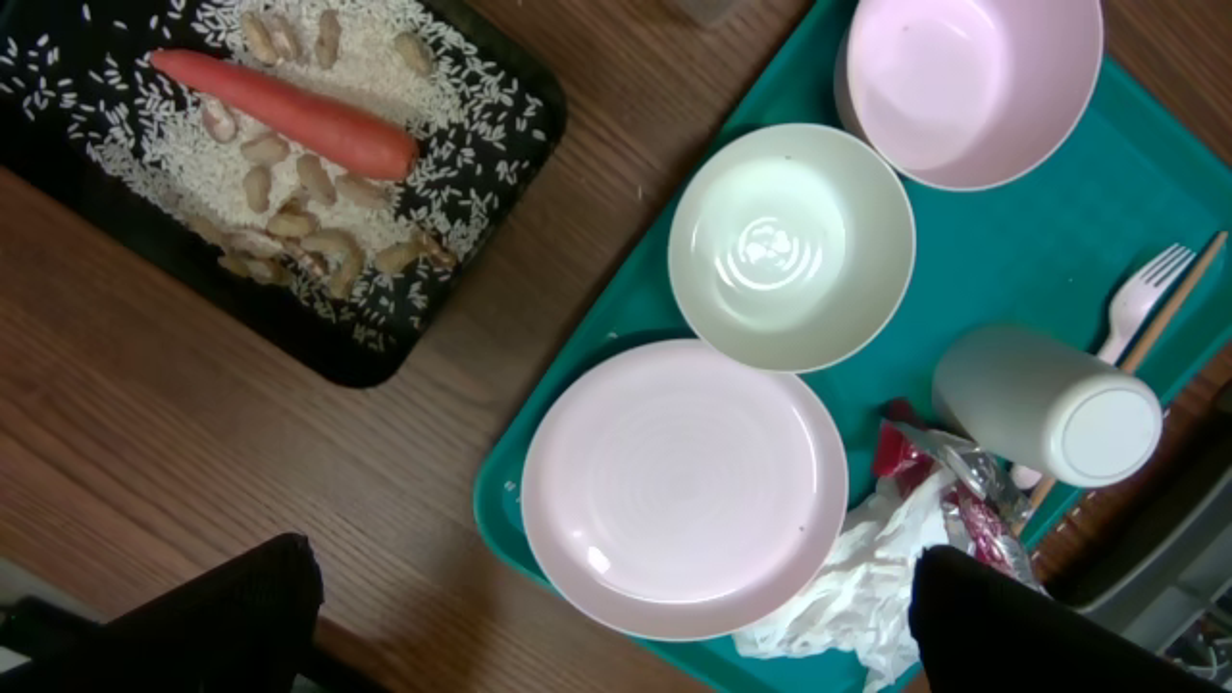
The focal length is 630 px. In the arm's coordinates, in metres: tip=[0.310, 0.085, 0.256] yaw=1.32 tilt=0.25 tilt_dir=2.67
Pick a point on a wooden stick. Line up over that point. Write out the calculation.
Wooden stick: at (1152, 333)
Where the gripper would land: (590, 313)
Error right in the picture ≈ 0.324 m
Error up in the picture ≈ -0.009 m
Picture right, in the arm's axes = (cos(yaw), sin(yaw)) = (cos(1.32), sin(1.32)) = (0.248, 0.969)
Picture up, in the arm's axes = (-sin(yaw), cos(yaw)) = (-0.969, 0.248)
Move = error right · picture right + error up · picture up = 0.324 · (0.248, 0.969) + (-0.009) · (-0.969, 0.248) = (0.089, 0.312) m
Goal = tip + move = (0.310, 0.085) + (0.089, 0.312) = (0.399, 0.397) m
Length of the move = √(0.089² + 0.312²) = 0.324 m
Lined up to begin with (within 0.02 m)? 0.324 ≥ 0.02, so no
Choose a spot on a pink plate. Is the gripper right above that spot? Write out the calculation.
Pink plate: at (686, 472)
Where the gripper would land: (590, 313)
Error right in the picture ≈ 0.057 m
Error up in the picture ≈ -0.095 m
Picture right, in the arm's axes = (cos(yaw), sin(yaw)) = (cos(1.32), sin(1.32)) = (0.248, 0.969)
Picture up, in the arm's axes = (-sin(yaw), cos(yaw)) = (-0.969, 0.248)
Move = error right · picture right + error up · picture up = 0.057 · (0.248, 0.969) + (-0.095) · (-0.969, 0.248) = (0.106, 0.032) m
Goal = tip + move = (0.310, 0.085) + (0.106, 0.032) = (0.416, 0.117) m
Length of the move = √(0.106² + 0.032²) = 0.111 m
Lined up (within 0.02 m)? 0.111 ≥ 0.02, so no
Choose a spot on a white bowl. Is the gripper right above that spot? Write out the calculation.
White bowl: at (794, 224)
Where the gripper would land: (590, 313)
Error right in the picture ≈ 0.107 m
Error up in the picture ≈ 0.049 m
Picture right, in the arm's axes = (cos(yaw), sin(yaw)) = (cos(1.32), sin(1.32)) = (0.248, 0.969)
Picture up, in the arm's axes = (-sin(yaw), cos(yaw)) = (-0.969, 0.248)
Move = error right · picture right + error up · picture up = 0.107 · (0.248, 0.969) + 0.049 · (-0.969, 0.248) = (-0.021, 0.116) m
Goal = tip + move = (0.310, 0.085) + (-0.021, 0.116) = (0.289, 0.201) m
Length of the move = √((-0.021)² + 0.116²) = 0.118 m
Lined up (within 0.02 m)? 0.118 ≥ 0.02, so no
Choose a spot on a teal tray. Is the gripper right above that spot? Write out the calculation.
Teal tray: at (1032, 247)
Where the gripper would land: (590, 313)
Error right in the picture ≈ 0.248 m
Error up in the picture ≈ 0.039 m
Picture right, in the arm's axes = (cos(yaw), sin(yaw)) = (cos(1.32), sin(1.32)) = (0.248, 0.969)
Picture up, in the arm's axes = (-sin(yaw), cos(yaw)) = (-0.969, 0.248)
Move = error right · picture right + error up · picture up = 0.248 · (0.248, 0.969) + 0.039 · (-0.969, 0.248) = (0.024, 0.250) m
Goal = tip + move = (0.310, 0.085) + (0.024, 0.250) = (0.334, 0.335) m
Length of the move = √(0.024² + 0.250²) = 0.251 m
Lined up (within 0.02 m)? 0.251 ≥ 0.02, so no
